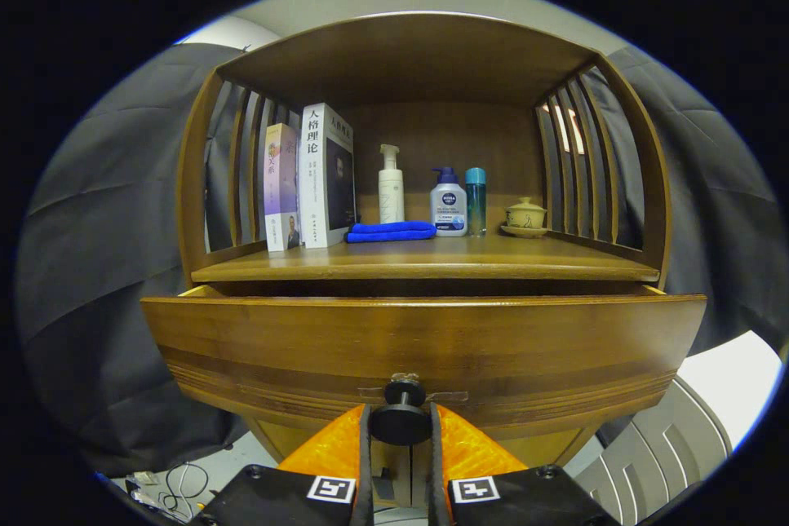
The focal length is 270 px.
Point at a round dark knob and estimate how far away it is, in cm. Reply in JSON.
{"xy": [401, 422], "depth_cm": 13.4}
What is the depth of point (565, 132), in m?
0.327
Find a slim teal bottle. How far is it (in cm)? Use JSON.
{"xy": [476, 201], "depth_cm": 42.0}
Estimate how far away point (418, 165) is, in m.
0.487
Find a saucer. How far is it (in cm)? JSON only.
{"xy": [524, 232], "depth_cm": 42.0}
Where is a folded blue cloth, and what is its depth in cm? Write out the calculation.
Pixel: (392, 232)
Edge pixels: (347, 234), (437, 229)
Apparent size = √((437 − 347)² + (234 − 229)²) = 90 px
Physical size ≈ 13.5 cm
Depth = focal length × physical size ÷ apparent size = 270 × 13.5 ÷ 90 = 40.5 cm
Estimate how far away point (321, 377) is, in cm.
17.3
